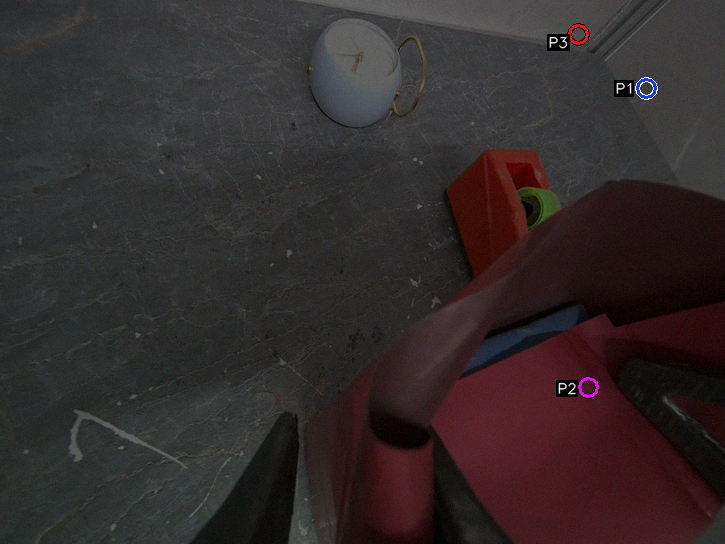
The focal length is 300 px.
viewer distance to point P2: 143 mm
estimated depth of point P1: 544 mm
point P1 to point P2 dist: 669 mm
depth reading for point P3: 553 mm
